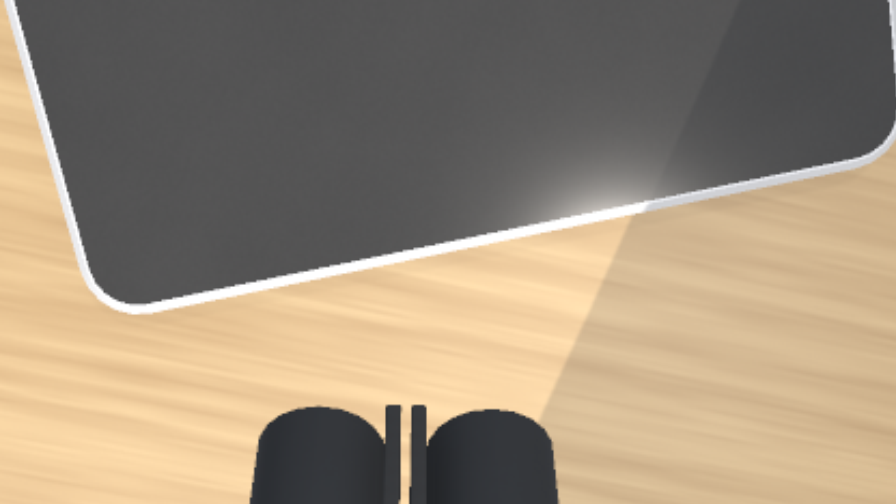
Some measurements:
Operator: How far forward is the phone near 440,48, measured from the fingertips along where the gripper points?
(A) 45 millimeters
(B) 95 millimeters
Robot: B
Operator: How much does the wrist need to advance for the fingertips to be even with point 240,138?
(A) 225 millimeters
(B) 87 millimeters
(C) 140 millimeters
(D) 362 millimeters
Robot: B
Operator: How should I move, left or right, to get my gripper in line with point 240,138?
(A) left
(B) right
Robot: A
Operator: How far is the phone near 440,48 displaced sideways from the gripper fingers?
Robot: right by 5 millimeters
